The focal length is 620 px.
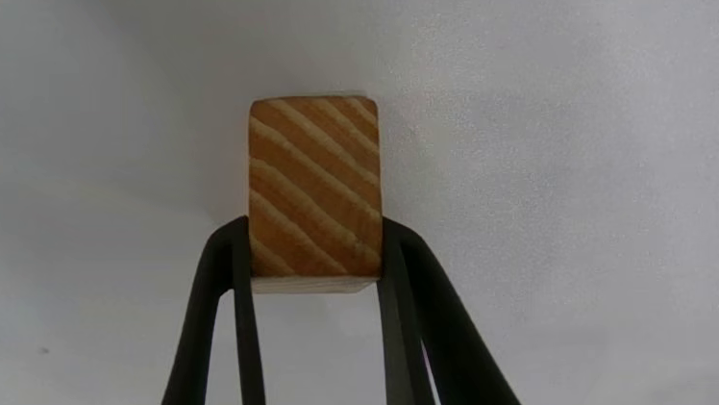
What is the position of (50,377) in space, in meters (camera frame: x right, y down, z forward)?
(-0.077, 0.044, 0.143)

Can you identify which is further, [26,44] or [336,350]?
[336,350]

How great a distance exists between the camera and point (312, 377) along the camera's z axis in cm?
16.2

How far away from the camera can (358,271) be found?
0.11m

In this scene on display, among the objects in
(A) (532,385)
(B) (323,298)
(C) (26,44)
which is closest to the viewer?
(C) (26,44)

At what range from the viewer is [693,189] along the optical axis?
0.15 meters

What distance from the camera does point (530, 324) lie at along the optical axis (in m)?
0.17

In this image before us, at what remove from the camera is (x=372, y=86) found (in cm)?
12.3

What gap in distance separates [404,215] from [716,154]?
0.233 feet

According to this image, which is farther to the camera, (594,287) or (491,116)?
(594,287)

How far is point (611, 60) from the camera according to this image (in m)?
0.13

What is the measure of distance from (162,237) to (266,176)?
0.04 m

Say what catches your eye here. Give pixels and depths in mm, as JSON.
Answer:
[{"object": "small grain-striped wedge", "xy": [312, 172], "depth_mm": 107}]

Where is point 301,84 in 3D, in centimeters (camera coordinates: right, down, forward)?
(-1.1, -2.2, 11.8)

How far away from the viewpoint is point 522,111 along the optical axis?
13.4 centimetres

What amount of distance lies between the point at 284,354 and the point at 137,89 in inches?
3.01

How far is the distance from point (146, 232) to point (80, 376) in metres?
0.05

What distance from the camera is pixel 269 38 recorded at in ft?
0.38
